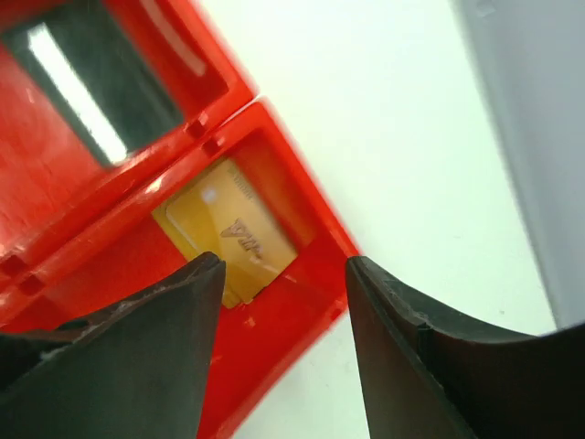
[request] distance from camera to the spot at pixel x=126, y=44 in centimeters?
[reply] I'd estimate 20.8 cm.
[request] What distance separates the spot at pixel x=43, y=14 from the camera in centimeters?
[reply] 18.8 cm.
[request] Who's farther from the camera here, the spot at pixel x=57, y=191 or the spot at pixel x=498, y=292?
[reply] the spot at pixel x=498, y=292
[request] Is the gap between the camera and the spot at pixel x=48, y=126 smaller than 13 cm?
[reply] No.
